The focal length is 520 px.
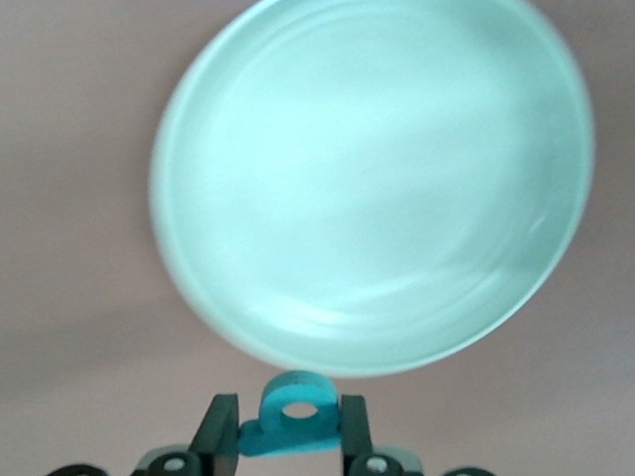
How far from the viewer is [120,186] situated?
24.2 centimetres

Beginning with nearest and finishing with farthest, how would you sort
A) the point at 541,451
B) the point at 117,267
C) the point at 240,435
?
1. the point at 240,435
2. the point at 117,267
3. the point at 541,451

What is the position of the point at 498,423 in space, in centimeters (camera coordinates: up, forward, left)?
(-12.4, 34.1, -12.1)

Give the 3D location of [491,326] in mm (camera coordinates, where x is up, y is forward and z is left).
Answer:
(-47, 270, -92)

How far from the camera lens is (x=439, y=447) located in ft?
1.133

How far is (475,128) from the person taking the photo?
24.3 cm

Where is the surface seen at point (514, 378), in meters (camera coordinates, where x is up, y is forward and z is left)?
(-0.089, 0.323, -0.125)

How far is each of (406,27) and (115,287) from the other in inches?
7.45

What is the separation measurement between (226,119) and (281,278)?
3.40 inches

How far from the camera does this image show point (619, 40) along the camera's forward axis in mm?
235

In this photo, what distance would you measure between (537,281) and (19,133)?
0.254m

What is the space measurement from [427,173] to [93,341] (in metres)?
0.198

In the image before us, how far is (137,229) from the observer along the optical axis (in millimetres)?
253

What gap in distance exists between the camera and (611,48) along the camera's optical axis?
23.6 cm

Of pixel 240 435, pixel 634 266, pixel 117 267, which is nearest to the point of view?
pixel 240 435

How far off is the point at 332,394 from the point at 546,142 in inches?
6.46

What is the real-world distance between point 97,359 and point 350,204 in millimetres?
164

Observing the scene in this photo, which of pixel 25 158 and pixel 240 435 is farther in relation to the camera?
pixel 25 158

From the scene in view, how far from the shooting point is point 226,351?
0.292 metres

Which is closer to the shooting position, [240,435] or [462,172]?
[240,435]

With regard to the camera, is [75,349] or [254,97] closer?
[254,97]

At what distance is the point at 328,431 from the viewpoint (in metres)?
0.147

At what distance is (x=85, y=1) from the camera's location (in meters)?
0.207
